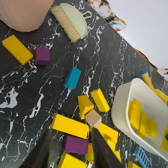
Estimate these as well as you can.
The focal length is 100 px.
[request] Can you see if the tan block at pixel (x=92, y=119) is left of the fingertips?
[reply] No
[request] Give the along-axis distance from the fingertip plane to the tan block at pixel (x=92, y=119). I need it in centimetres.
[reply] 10.5 cm
